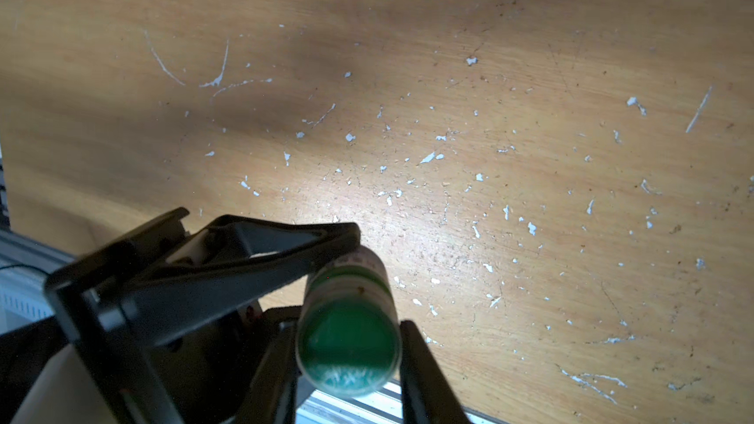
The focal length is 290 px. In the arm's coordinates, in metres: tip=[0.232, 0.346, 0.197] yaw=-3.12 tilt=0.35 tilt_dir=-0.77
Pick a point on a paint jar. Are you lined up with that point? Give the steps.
Paint jar: pixel (349, 332)
Where the gripper would land: (340, 340)
Error right in the picture ≈ 0.004 m
Error up in the picture ≈ 0.011 m
Picture right, in the arm's axes = (cos(yaw), sin(yaw)) = (cos(-3.12), sin(-3.12)) = (-1.000, -0.022)
Picture up, in the arm's axes = (-sin(yaw), cos(yaw)) = (0.022, -1.000)
Move = error right × picture right + error up × picture up = 0.004 × (-1.000, -0.022) + 0.011 × (0.022, -1.000) = (-0.004, -0.011) m
Target = tip + move = (0.232, 0.346) + (-0.004, -0.011) = (0.228, 0.335) m
Distance to move = √((-0.004)² + (-0.011)²) = 0.012 m
Lined up (within 0.02 m)? 0.012 < 0.02, so yes
